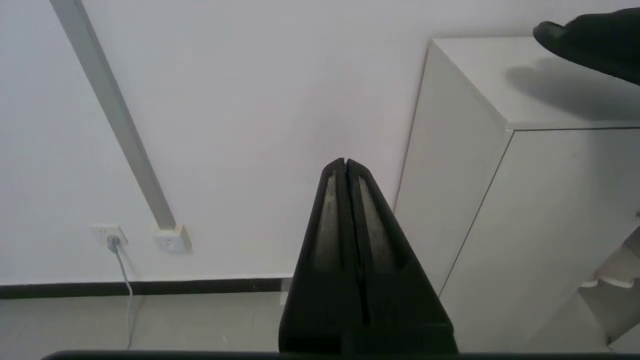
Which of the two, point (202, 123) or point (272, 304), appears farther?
point (272, 304)

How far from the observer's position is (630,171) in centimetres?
38.9

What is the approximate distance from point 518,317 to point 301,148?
0.57 meters

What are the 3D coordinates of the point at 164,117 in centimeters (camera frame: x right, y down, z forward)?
(-30.2, -13.1, 64.8)

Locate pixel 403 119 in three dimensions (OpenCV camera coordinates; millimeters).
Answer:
(174, -131, 667)

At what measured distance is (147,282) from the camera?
102.7 centimetres

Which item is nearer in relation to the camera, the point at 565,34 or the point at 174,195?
the point at 565,34

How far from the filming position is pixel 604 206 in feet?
1.41

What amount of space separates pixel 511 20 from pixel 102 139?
2.653 feet

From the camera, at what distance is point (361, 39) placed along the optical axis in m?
0.56

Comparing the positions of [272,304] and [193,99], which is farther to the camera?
[272,304]

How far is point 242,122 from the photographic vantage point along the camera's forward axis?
2.172 ft

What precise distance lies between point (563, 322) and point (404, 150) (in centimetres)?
64.6

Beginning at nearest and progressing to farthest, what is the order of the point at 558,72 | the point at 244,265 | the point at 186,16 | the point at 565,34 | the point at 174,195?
the point at 565,34
the point at 558,72
the point at 186,16
the point at 174,195
the point at 244,265

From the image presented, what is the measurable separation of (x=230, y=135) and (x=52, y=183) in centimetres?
45.2

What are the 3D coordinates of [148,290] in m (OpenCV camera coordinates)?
(-0.544, 0.344, 1.054)

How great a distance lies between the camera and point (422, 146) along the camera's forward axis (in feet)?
2.00

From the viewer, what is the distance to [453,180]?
1.586 feet

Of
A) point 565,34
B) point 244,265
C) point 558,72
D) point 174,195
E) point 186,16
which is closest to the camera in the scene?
point 565,34

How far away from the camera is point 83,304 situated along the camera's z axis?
105.3 cm

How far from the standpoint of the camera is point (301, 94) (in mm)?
627

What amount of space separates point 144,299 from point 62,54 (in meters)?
0.78

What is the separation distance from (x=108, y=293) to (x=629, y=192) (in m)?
1.31
